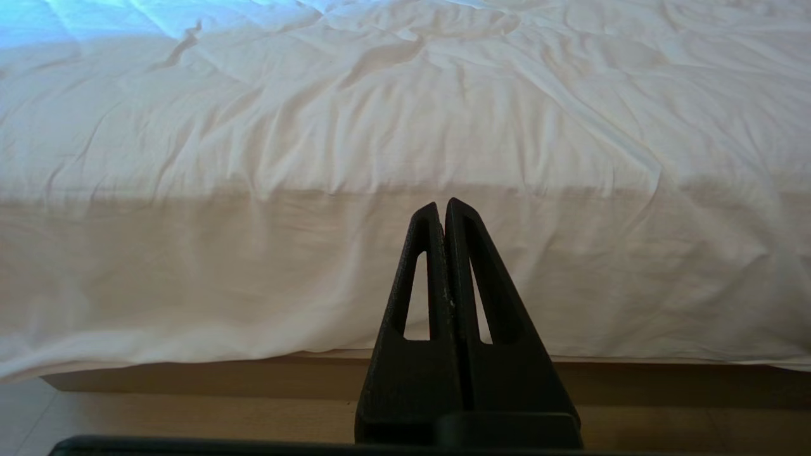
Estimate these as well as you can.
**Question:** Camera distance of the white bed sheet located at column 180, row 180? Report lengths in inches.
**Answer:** 14.1 in

